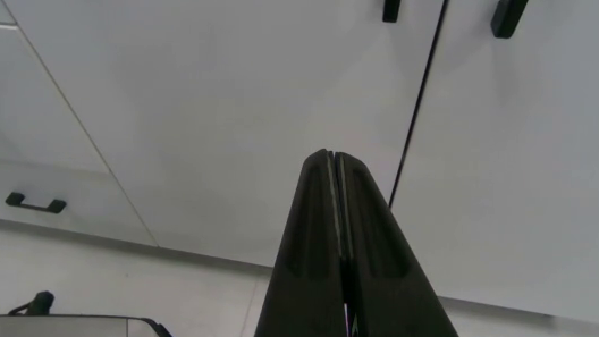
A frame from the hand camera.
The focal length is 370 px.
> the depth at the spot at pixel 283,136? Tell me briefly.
About 441 mm from the camera.
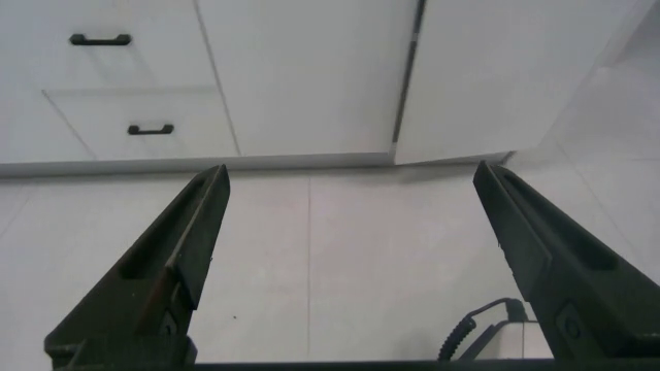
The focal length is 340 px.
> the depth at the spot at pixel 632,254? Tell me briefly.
About 856 mm from the camera.
